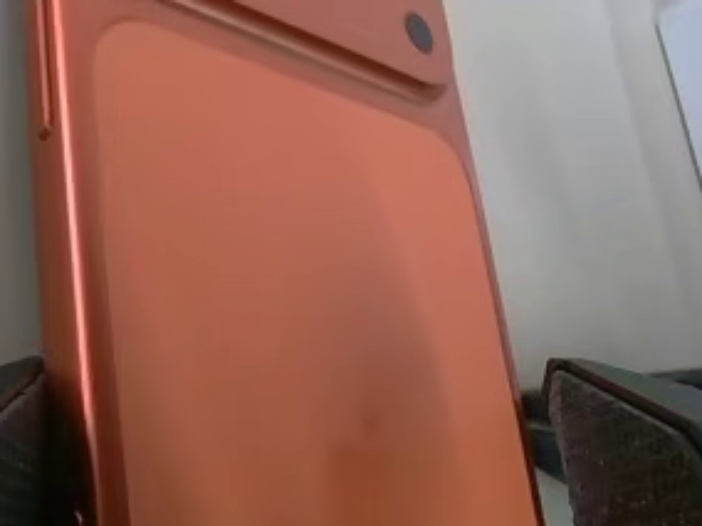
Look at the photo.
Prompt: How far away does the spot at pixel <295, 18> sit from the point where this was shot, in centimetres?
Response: Looks like 13.2 centimetres.

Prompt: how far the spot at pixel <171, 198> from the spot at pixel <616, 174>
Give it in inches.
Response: Close to 4.8 inches.

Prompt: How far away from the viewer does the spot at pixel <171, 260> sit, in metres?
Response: Around 0.104 metres.

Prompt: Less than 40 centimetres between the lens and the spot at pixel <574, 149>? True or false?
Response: True.

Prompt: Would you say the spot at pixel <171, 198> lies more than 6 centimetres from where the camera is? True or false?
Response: True.

